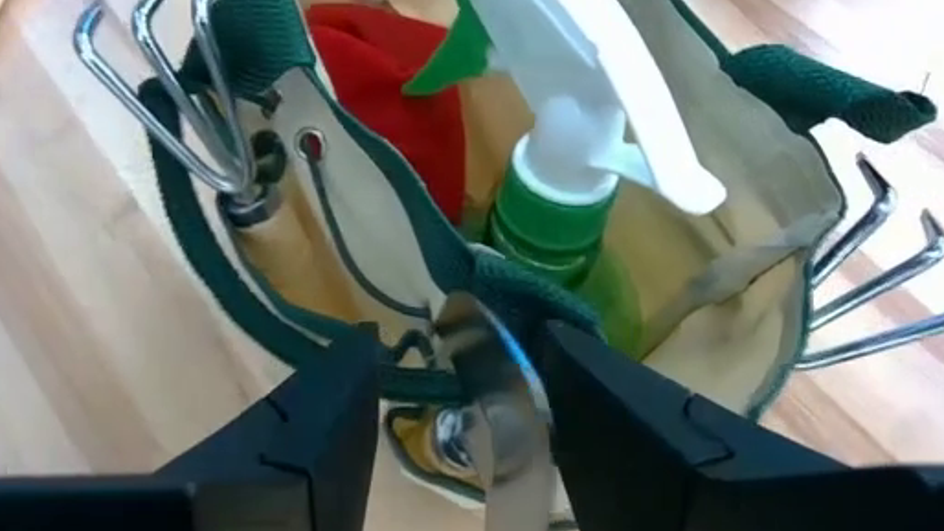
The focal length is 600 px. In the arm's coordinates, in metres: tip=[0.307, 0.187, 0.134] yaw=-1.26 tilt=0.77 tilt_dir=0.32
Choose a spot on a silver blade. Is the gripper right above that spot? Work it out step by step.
Silver blade: pixel (494, 456)
Where the gripper would land: (471, 349)
Offset right in the picture ≈ 0.005 m
Offset up in the picture ≈ -0.018 m
Picture right, in the arm's axes = (cos(yaw), sin(yaw)) = (cos(-1.26), sin(-1.26)) = (0.306, -0.952)
Picture up, in the arm's axes = (-sin(yaw), cos(yaw)) = (0.952, 0.306)
Move = offset right × picture right + offset up × picture up = 0.005 × (0.306, -0.952) + (-0.018) × (0.952, 0.306) = (-0.016, -0.010) m
New position = tip + move = (0.307, 0.187) + (-0.016, -0.010) = (0.291, 0.177) m
Length of the move = √((-0.016)² + (-0.010)²) = 0.019 m
Lined up (within 0.02 m)? 0.019 < 0.02, so yes
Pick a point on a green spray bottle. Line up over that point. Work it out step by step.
Green spray bottle: pixel (566, 199)
Where the gripper would land: (471, 349)
Offset right in the picture ≈ 0.027 m
Offset up in the picture ≈ 0.044 m
Picture right, in the arm's axes = (cos(yaw), sin(yaw)) = (cos(-1.26), sin(-1.26)) = (0.306, -0.952)
Picture up, in the arm's axes = (-sin(yaw), cos(yaw)) = (0.952, 0.306)
Move = offset right × picture right + offset up × picture up = 0.027 × (0.306, -0.952) + 0.044 × (0.952, 0.306) = (0.050, -0.012) m
New position = tip + move = (0.307, 0.187) + (0.050, -0.012) = (0.357, 0.175) m
Length of the move = √(0.050² + (-0.012)²) = 0.051 m
Lined up already (within 0.02 m)? 0.051 ≥ 0.02, so no
